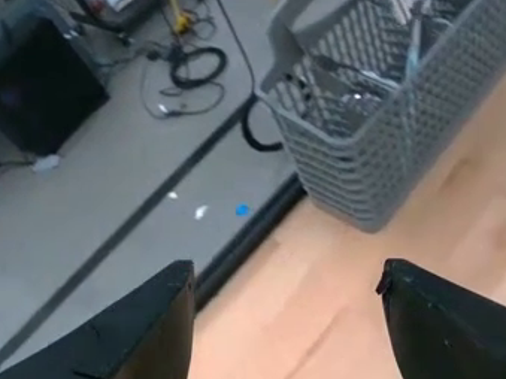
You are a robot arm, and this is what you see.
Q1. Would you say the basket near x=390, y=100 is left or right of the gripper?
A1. Right.

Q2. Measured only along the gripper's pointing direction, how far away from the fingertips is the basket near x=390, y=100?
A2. 282 mm.

